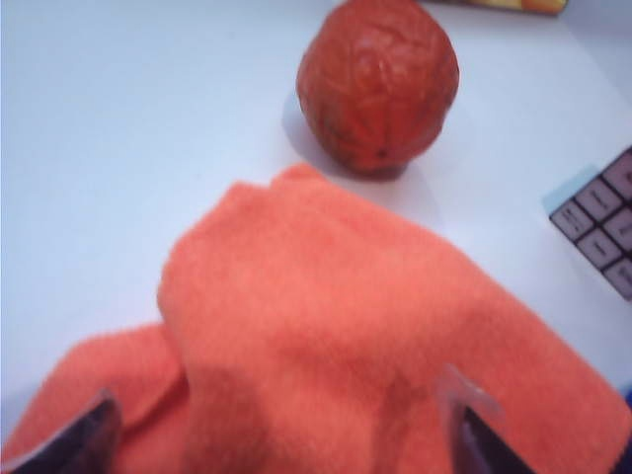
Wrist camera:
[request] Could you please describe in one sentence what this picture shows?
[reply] A crumpled orange cloth lies on a white surface near a wrinkled red round object and a partly visible cube with a grid of marked squares, with dark gripper tips at the bottom edge.
[request] what is distance between the spot at pixel x=90, y=146 and the crumpled orange microfibre rag @ x=374, y=364
No need to be exact.
[reply] 16 centimetres
[request] Distance of the spot at pixel x=444, y=293 from the lens? No need to be exact.
[reply] 14 centimetres
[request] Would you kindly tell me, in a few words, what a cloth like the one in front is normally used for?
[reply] Wiping and cleaning surfaces
[request] Depth ordering question: the spot at pixel x=51, y=250 in front of the spot at pixel x=90, y=146 relative to the camera?
[reply] yes
[request] distance from camera to the crumpled orange microfibre rag @ x=374, y=364? No need to be exact.
[reply] 13 centimetres
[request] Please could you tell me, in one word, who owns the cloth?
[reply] Unknown
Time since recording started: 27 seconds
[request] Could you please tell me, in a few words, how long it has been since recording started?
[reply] 27 seconds
